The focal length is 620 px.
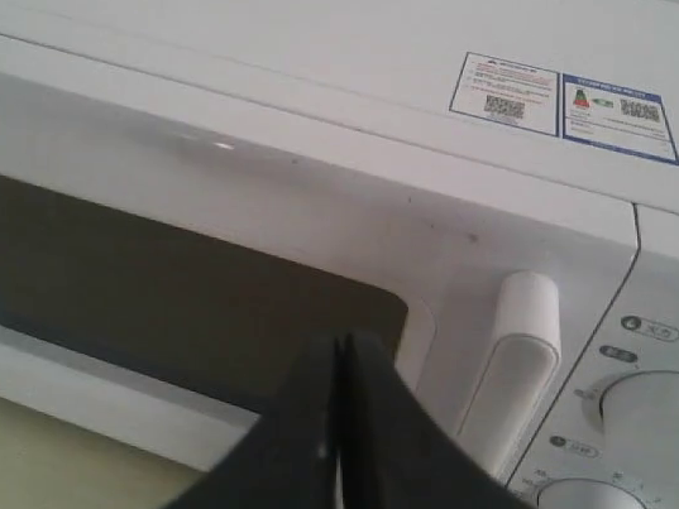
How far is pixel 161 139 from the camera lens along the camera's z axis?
0.749 ft

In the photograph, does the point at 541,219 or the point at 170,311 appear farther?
the point at 170,311

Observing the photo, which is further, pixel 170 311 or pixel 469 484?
pixel 170 311

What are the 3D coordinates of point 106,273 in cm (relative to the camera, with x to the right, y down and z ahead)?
(-10.9, 0.9, 29.7)

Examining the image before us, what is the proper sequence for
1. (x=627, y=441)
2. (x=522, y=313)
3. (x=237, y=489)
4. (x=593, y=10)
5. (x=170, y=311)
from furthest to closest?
1. (x=593, y=10)
2. (x=170, y=311)
3. (x=627, y=441)
4. (x=522, y=313)
5. (x=237, y=489)

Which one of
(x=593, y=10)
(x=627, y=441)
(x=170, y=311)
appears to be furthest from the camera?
(x=593, y=10)

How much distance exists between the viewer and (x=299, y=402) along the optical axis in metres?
0.090

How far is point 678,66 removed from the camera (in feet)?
1.034

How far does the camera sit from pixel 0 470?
38.0 centimetres

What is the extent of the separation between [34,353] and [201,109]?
219 mm

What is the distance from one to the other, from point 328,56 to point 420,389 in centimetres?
15.3

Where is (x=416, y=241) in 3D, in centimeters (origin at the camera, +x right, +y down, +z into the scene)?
(2.7, -0.4, 22.0)

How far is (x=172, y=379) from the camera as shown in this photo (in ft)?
1.128

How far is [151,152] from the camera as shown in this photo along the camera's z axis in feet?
0.766

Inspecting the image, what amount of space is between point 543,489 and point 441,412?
0.199 ft

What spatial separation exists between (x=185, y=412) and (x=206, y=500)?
0.995 feet

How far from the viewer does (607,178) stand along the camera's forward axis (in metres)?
0.225

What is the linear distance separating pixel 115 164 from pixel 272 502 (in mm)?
204

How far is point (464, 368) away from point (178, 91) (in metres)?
0.156

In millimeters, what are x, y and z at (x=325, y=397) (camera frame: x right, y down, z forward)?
(-2, 20, 91)

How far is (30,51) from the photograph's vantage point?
9.91 inches

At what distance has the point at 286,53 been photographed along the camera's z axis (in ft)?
0.904
